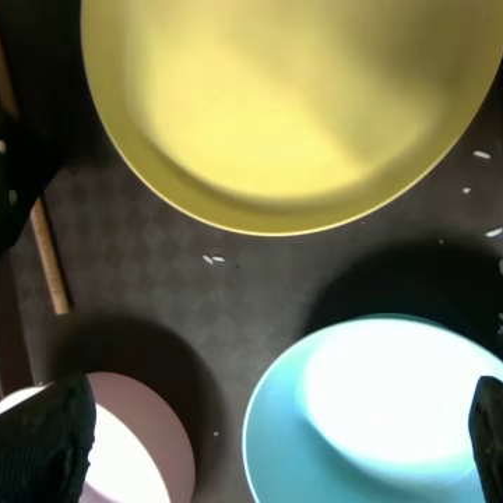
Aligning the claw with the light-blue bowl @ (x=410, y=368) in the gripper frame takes 6.1 cm right and 6.5 cm down.
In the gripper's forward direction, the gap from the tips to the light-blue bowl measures 9.6 cm.
